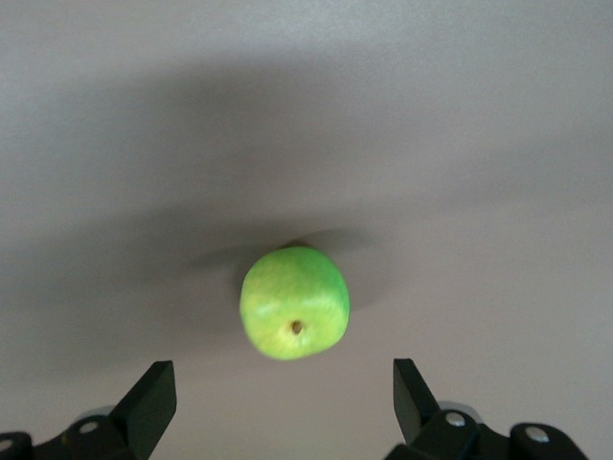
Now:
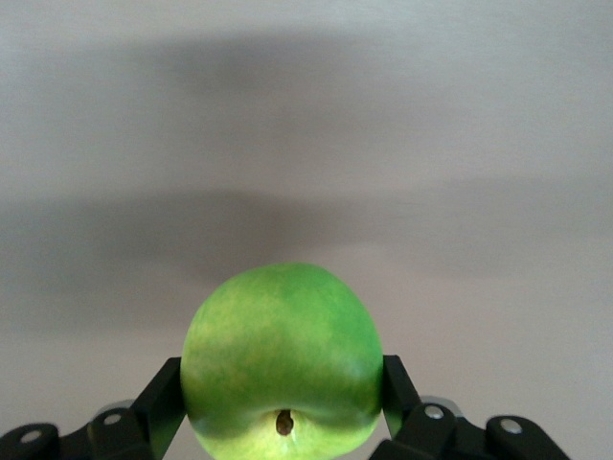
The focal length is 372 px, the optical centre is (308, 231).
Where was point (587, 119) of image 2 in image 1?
[442, 122]
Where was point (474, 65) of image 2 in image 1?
[329, 89]
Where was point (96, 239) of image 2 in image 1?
[25, 289]
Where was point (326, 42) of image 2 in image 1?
[193, 87]
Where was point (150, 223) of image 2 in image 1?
[73, 268]
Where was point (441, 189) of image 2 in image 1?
[329, 201]
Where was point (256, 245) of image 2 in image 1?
[174, 275]
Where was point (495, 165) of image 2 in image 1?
[373, 173]
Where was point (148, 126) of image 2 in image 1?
[51, 180]
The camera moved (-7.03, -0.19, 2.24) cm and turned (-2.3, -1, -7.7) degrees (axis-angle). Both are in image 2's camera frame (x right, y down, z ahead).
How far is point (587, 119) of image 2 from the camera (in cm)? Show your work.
Same point in image 1: (442, 122)
Lens distortion: small
With the camera's turn undone = (442, 122) rotated by (2.3, 1, 7.7) degrees = (466, 125)
Shift in x = 466 - 587 = -121 px
Pixels from centre = 466 - 308 = 158 px
Depth = (focal length * move right - pixels from centre * move ahead) / shift = (372 * (-7.03) - 158 * 2.24) / (-121) = (-2615.16 - 353.92) / (-121) = -2969.08 / (-121) = 24.5 cm
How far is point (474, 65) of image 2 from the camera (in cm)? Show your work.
Same point in image 1: (329, 89)
Lens distortion: small
With the camera's turn undone = (329, 89) rotated by (2.3, 1, 7.7) degrees = (356, 76)
Shift in x = 356 - 474 = -118 px
Pixels from centre = 356 - 308 = 48 px
Depth = (focal length * move right - pixels from centre * move ahead) / shift = (372 * (-7.03) - 48 * 2.24) / (-118) = (-2615.16 - 107.52) / (-118) = -2722.68 / (-118) = 23.1 cm
